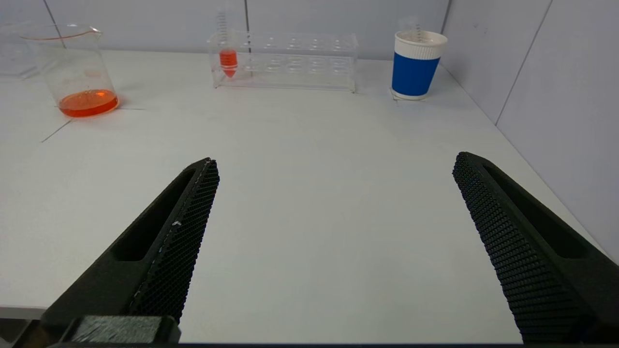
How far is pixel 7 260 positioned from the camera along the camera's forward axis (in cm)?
25.0

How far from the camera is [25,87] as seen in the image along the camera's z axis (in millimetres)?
505

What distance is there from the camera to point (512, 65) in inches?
16.31

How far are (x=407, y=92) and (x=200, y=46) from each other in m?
0.447

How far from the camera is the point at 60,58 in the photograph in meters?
0.384

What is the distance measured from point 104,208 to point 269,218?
0.159 m

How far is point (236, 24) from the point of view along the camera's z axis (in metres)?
0.641

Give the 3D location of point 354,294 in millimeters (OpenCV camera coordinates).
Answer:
(32, 87, 236)

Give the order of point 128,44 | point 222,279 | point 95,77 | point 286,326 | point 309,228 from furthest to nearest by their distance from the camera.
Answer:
point 128,44
point 95,77
point 309,228
point 222,279
point 286,326

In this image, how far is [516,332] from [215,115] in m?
0.414

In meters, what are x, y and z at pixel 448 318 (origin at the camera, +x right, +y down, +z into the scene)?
(0.097, 0.100, 0.222)

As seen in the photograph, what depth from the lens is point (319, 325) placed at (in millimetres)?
216

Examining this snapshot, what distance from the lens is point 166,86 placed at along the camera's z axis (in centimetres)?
52.1

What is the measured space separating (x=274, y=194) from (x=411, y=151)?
18.2cm

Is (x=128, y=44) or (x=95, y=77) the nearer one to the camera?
(x=95, y=77)

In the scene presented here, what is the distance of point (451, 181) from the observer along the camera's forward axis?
13.59 inches

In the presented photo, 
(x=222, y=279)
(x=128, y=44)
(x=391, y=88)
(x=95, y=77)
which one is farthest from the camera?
(x=128, y=44)

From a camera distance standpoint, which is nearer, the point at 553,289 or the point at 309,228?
the point at 553,289

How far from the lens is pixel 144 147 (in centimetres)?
38.1

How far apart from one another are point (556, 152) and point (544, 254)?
1.093 ft

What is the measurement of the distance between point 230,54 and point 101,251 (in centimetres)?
36.4

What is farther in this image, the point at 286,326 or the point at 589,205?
the point at 589,205

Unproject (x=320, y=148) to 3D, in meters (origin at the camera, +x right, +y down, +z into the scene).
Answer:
(0.011, -0.037, 0.390)
